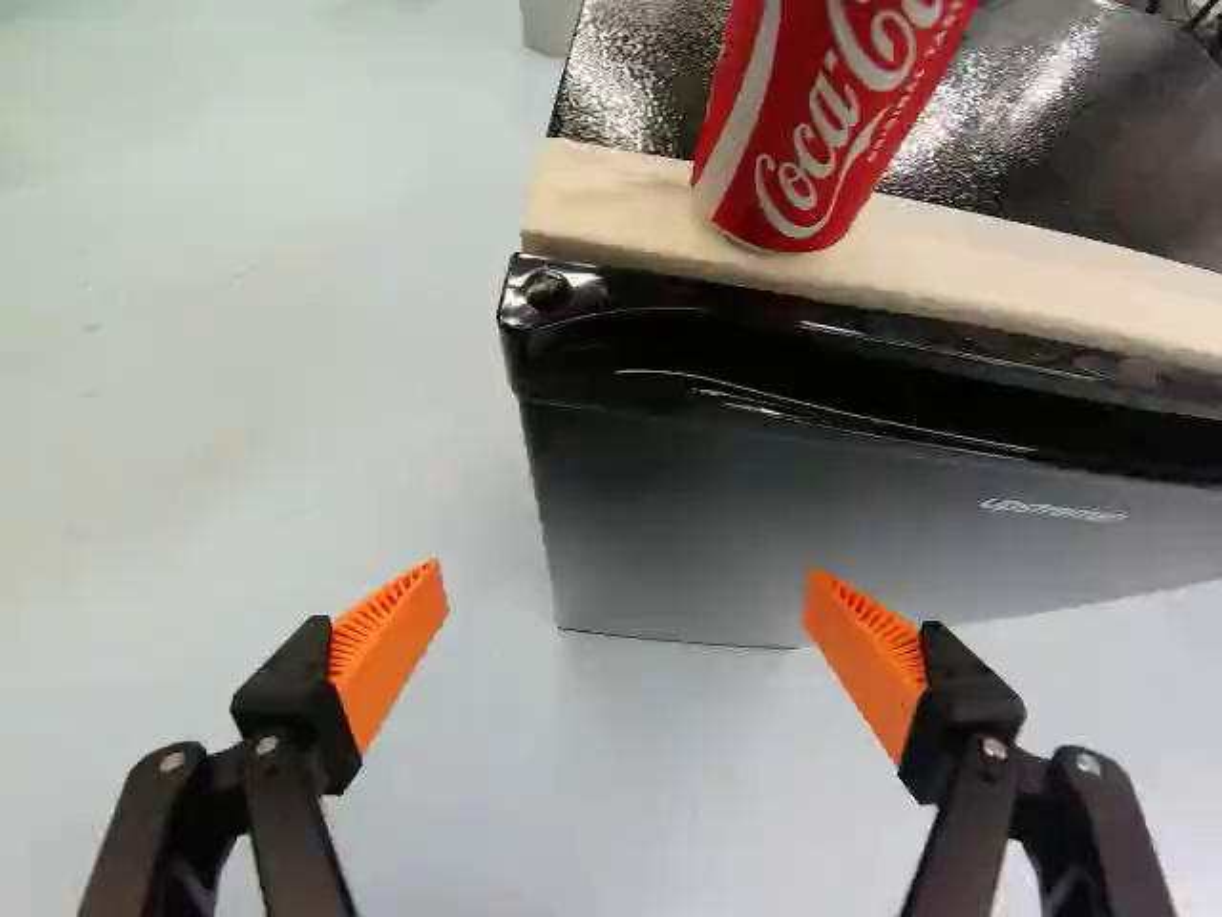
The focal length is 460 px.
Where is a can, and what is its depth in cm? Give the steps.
Position in the image: (821, 125)
Endpoints: (712, 88), (905, 134)
Size in pixels = sqrt((905 - 712)^2 + (134 - 88)^2) = 198 px
Physical size ≈ 5.9 cm
Distance = focal length * physical size / size in pixels = 460 * 5.9 / 198 = 13.7 cm
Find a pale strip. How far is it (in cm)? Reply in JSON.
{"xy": [611, 207], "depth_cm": 16.5}
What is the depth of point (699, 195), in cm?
16.0
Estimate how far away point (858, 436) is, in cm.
17.4
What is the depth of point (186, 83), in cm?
133.7
